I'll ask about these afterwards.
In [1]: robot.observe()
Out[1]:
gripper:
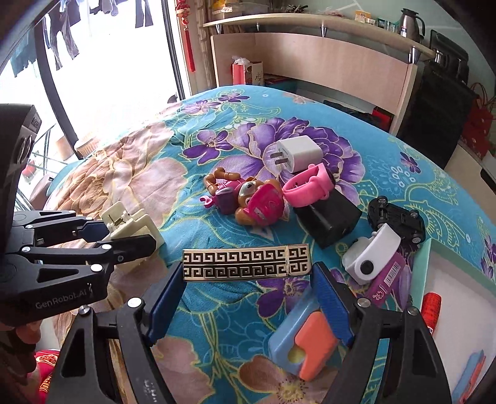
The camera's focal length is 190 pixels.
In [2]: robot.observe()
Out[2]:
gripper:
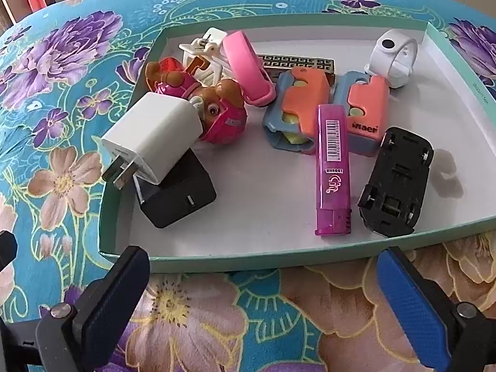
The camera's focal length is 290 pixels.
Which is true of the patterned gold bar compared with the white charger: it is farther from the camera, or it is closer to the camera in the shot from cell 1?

closer

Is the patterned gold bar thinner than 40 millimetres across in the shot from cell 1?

yes

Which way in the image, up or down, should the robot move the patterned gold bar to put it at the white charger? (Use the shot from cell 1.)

up

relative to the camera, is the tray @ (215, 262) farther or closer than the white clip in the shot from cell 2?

closer

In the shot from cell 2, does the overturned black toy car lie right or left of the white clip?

right

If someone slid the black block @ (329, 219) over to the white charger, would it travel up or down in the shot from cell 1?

up

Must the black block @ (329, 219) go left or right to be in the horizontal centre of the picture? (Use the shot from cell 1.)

left

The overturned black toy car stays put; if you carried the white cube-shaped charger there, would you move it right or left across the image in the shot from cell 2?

right

